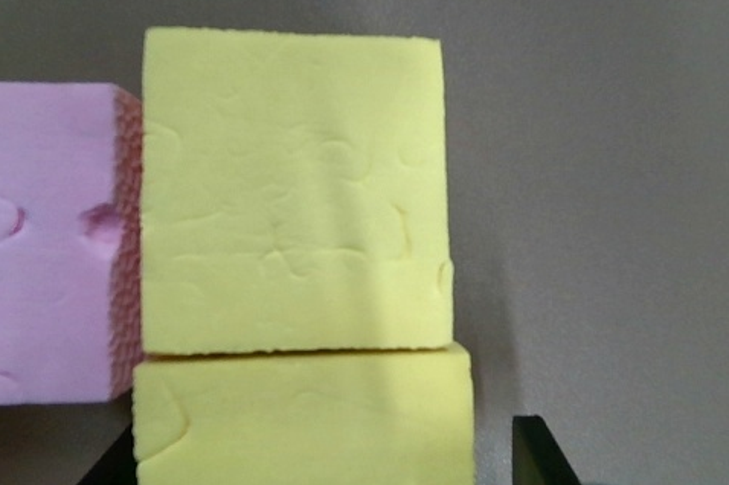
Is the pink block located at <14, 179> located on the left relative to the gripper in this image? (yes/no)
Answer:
Yes
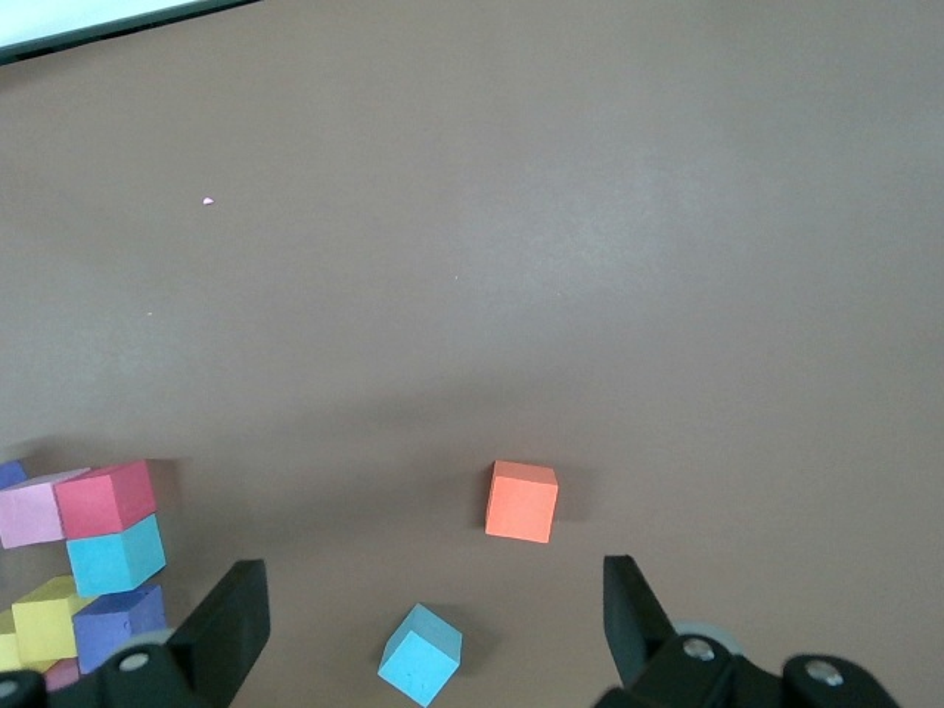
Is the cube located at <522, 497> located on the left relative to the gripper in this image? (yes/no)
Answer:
No
